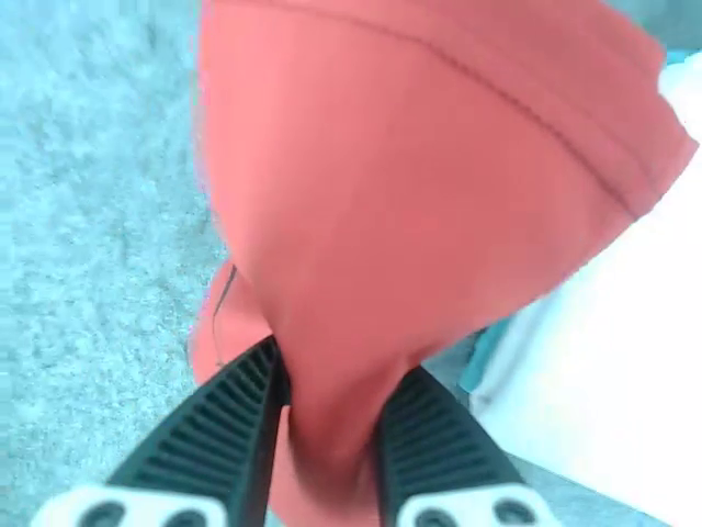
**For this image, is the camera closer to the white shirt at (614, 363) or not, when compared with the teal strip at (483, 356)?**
yes

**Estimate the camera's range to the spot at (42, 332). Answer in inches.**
10.3 in

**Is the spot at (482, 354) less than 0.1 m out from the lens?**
no

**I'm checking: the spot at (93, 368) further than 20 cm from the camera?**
yes

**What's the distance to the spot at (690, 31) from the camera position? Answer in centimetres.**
21.0 cm

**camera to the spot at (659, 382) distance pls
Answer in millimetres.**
187 mm

